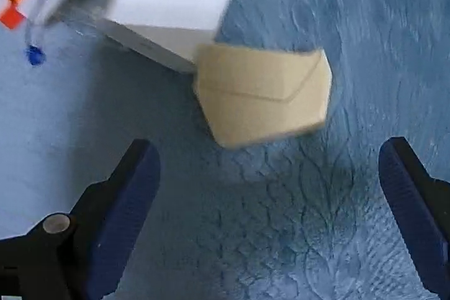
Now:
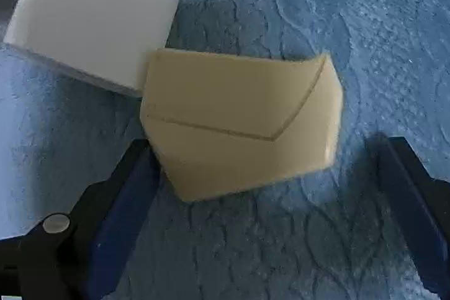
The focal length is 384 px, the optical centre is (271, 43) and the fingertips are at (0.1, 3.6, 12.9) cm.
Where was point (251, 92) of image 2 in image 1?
[271, 72]
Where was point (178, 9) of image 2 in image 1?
[224, 14]
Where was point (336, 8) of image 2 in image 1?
[333, 22]
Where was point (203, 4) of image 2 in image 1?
[240, 12]
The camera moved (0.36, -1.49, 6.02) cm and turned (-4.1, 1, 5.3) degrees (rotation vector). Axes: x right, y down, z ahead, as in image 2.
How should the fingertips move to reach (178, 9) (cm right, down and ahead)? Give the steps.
In image 1: (224, 14)
Lens distortion: small
Corrected for the turn = (224, 14) rotated by (4.1, -1, -5.3) degrees = (213, -9)
Shift in x = 213 − 178 = 35 px
Pixels from centre = 213 − 271 = -58 px
Depth = (focal length × move right − pixels from centre × move ahead) ÷ shift = (384 × 0.36 − (-58) × 6.02) ÷ 35 = (138.24 − (-349.16)) ÷ 35 = 487.4 ÷ 35 = 13.9 cm
Right of the camera = (x − centre x) × depth ÷ focal length = (178 − 271) × 13.9 ÷ 384 = -3.4 cm
Down from the camera = (y − centre y) × depth ÷ focal length = (9 − 43) × 13.9 ÷ 384 = -1.2 cm
From the fingertips = (right, down, depth) − fingertips = (-3.4, -1.2, 13.9) − (0.1, 3.6, 12.9) = (-3.5, -4.8, 1.0) cm
Between the fingers? no
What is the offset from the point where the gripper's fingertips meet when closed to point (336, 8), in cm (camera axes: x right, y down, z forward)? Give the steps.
In image 1: (333, 22)
Lens distortion: small
Corrected for the turn = (333, 22) rotated by (4.1, -1, -5.3) degrees = (323, -11)
Shift in y = -11 − 8 = -19 px
Pixels from centre = -11 − 43 = -54 px
Depth = (focal length × move down − pixels from centre × move ahead) ÷ shift = (384 × (-1.49) − (-54) × 6.02) ÷ (-19) = (-572.16 − (-325.08)) ÷ (-19) = -247.08 ÷ (-19) = 13.0 cm
Right of the camera = (x − centre x) × depth ÷ focal length = (336 − 271) × 13.0 ÷ 384 = 2.2 cm
Down from the camera = (y − centre y) × depth ÷ focal length = (8 − 43) × 13.0 ÷ 384 = -1.2 cm
From the fingertips = (right, down, depth) − fingertips = (2.2, -1.2, 13.0) − (0.1, 3.6, 12.9) = (2.1, -4.8, 0.1) cm
Between the fingers? no
